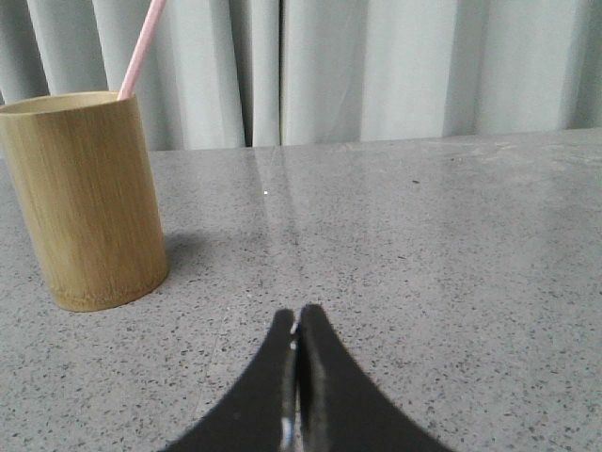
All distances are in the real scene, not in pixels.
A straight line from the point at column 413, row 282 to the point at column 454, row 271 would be 0.033 m long.
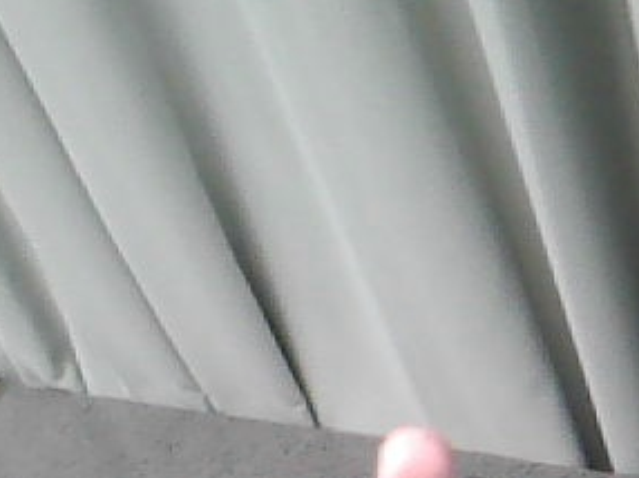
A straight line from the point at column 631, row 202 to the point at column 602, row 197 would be 0.019 m long.
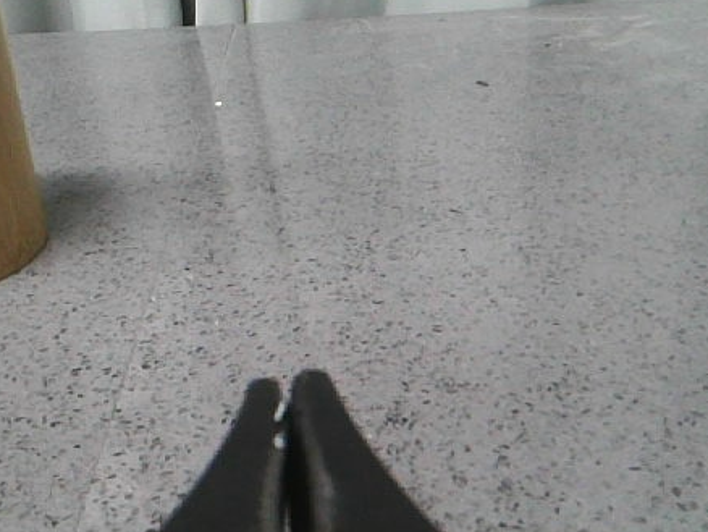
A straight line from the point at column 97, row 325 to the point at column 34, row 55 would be 0.388 m long.
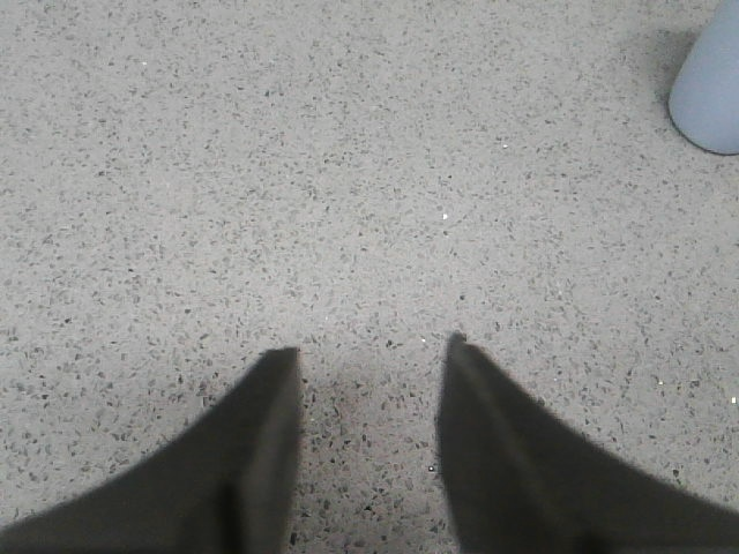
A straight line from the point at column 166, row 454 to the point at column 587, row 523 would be 0.054 m long.
